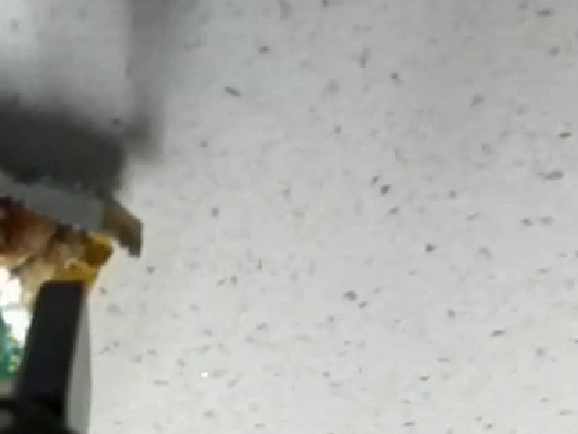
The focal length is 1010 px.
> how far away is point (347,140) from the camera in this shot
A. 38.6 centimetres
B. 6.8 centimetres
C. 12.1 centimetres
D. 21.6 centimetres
D.
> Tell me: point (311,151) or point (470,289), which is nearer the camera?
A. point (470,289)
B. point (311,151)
B.
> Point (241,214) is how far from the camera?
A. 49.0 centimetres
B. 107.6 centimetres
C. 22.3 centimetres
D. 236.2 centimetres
C.
